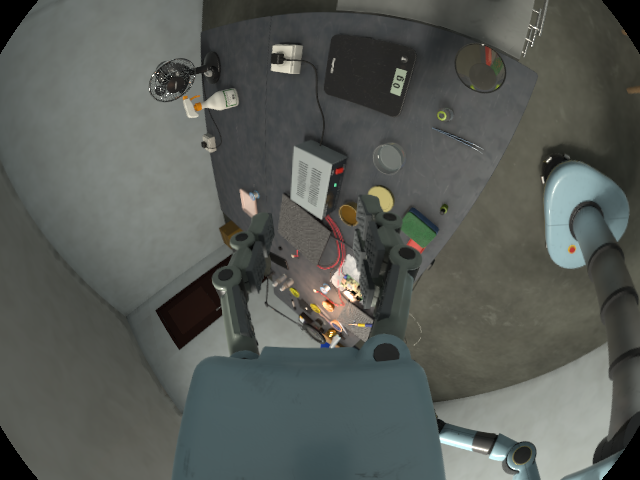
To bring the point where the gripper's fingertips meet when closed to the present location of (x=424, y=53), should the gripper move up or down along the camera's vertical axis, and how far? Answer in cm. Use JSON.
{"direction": "up", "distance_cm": 37.1}

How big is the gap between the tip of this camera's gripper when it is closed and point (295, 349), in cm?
9.5

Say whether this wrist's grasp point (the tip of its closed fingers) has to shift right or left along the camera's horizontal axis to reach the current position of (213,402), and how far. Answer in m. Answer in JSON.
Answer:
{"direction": "left", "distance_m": 0.022}

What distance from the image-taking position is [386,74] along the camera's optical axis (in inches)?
14.64

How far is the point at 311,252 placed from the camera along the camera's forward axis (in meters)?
0.944

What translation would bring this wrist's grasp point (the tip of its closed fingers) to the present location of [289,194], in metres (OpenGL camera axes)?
(-0.117, 0.174, -0.720)

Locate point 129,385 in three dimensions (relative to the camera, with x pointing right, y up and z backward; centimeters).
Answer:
(-220.4, -168.4, -150.1)

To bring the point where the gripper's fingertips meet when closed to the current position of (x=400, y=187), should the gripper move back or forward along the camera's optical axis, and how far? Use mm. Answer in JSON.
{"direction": "forward", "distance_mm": 390}

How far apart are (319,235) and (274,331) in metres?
2.966

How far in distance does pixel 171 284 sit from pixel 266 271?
1906 millimetres

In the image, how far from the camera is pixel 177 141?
91.42 inches

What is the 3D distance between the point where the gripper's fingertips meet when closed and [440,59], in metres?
0.451

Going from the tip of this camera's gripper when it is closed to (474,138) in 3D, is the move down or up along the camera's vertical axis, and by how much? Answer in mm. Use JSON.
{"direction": "up", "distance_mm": 200}

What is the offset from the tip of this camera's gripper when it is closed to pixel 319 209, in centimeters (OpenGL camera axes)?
(0.2, 8.5, -52.4)

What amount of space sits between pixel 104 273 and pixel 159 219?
4.185 feet

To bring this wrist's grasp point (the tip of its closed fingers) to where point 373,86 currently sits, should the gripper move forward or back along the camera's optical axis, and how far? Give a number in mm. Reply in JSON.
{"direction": "forward", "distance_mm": 262}

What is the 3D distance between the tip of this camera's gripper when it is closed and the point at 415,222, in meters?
0.452

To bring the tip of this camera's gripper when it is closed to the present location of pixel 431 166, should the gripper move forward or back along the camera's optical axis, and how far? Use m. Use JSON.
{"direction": "forward", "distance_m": 0.303}

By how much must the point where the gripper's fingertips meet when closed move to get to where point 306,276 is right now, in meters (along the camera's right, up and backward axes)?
(-0.067, -0.197, -1.007)

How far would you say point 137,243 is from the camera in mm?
2568
